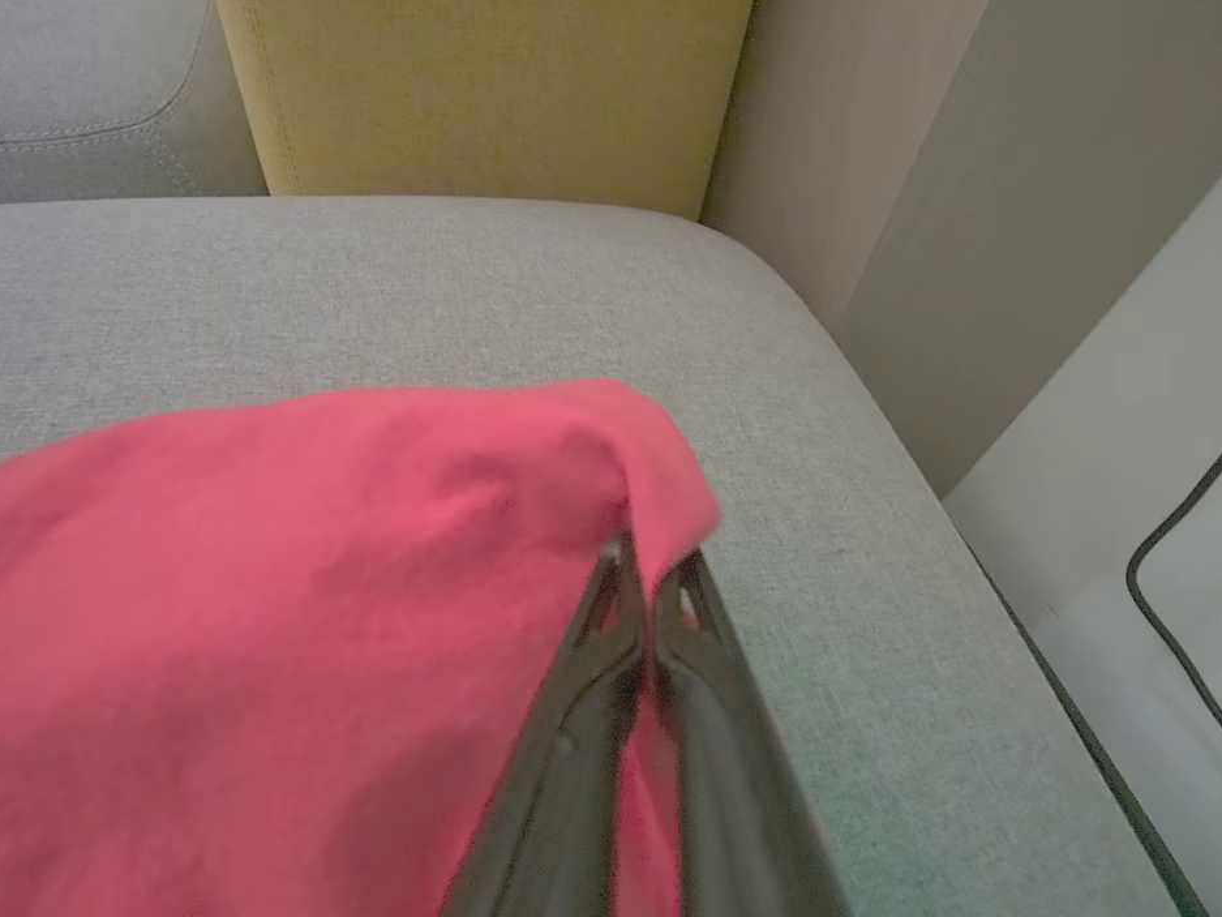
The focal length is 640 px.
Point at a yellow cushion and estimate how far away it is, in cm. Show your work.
Location: (476, 86)
Opposite edges: (244, 97), (727, 97)
Span in pixels = 727 - 244 = 483 px
Actual span ~ 29.9 cm
Depth = focal length * actual span / span in pixels = 640 * 29.9 / 483 = 39.6 cm
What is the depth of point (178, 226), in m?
0.27
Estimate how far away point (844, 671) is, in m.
0.20
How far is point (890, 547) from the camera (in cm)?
23.3
